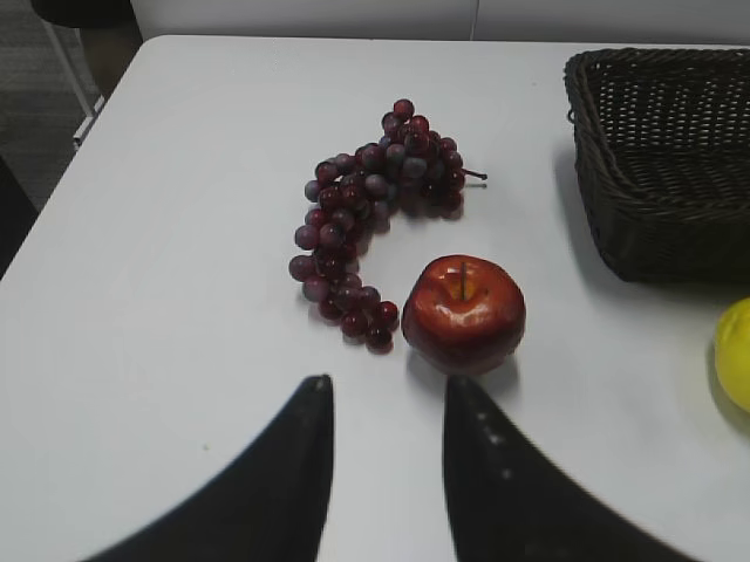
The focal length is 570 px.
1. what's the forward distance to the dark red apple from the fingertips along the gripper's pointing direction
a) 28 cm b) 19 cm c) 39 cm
b)
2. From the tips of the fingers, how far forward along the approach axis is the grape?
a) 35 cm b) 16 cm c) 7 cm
a)
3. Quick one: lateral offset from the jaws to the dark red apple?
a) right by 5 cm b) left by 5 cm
a)
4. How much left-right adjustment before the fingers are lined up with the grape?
left by 1 cm
